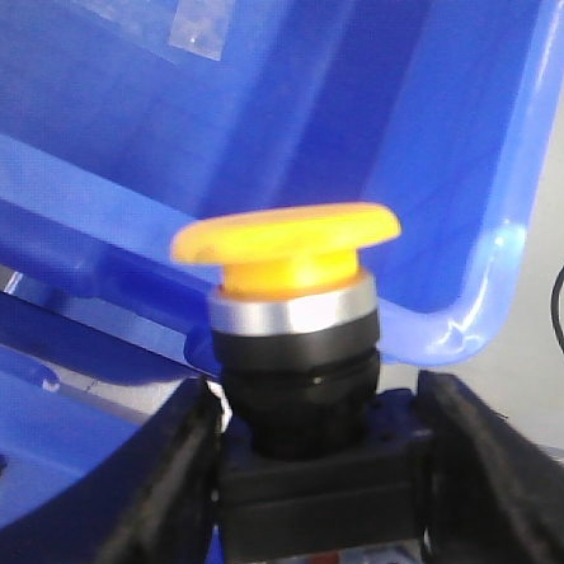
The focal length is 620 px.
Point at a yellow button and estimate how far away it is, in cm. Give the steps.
Position in the image: (287, 253)
Opposite edges: (200, 264), (385, 241)
Size in pixels = √((385 − 200)² + (264 − 241)²) = 186 px
Physical size ≈ 3.0 cm
Distance = focal length × physical size / size in pixels = 620 × 3.0 / 186 = 10.0 cm
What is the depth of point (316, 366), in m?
0.10
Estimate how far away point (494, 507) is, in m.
0.08
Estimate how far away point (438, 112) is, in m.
0.29
